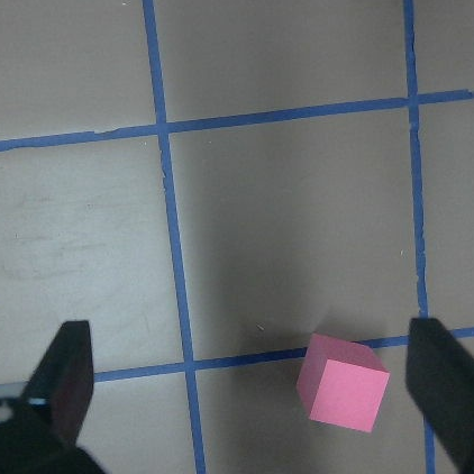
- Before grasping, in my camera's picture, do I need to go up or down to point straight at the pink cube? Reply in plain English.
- It has to go down to point at the pink cube.
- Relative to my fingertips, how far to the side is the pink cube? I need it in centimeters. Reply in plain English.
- 10.1 centimetres to the right or so.
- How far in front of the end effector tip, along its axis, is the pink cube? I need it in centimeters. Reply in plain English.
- Roughly 28.5 centimetres.
